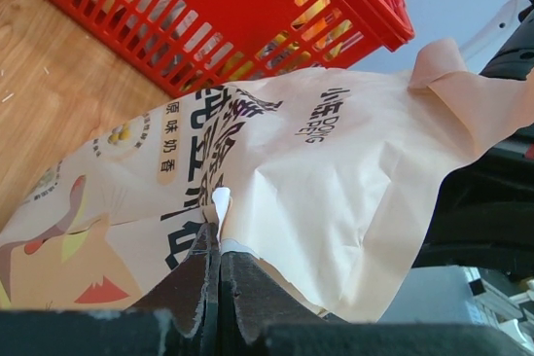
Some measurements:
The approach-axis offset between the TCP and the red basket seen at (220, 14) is 31cm.
